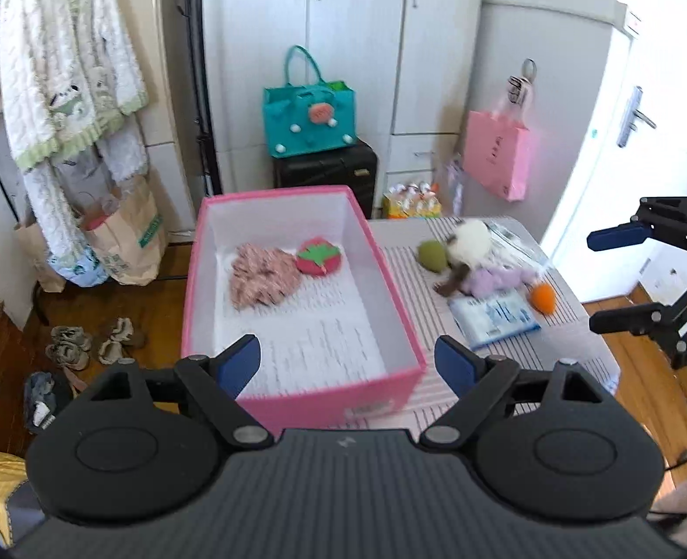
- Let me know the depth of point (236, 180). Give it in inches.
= 47.0
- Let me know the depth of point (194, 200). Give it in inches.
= 53.1
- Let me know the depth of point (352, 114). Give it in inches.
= 38.3
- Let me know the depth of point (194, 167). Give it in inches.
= 51.0
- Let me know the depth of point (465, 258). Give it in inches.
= 18.3
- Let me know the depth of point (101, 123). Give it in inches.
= 27.1
